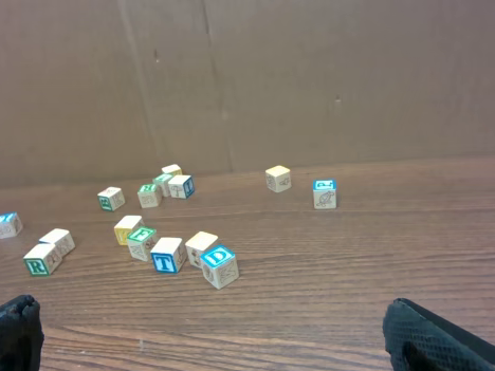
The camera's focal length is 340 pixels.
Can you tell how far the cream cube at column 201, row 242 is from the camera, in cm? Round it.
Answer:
40 cm.
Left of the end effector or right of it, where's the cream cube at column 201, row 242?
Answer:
Left.
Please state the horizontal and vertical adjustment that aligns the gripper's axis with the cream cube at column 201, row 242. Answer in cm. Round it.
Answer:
2 cm left / 15 cm down.
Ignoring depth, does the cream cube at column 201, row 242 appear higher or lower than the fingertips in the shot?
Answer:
Higher.
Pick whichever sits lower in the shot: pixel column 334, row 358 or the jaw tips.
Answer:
Pixel column 334, row 358.
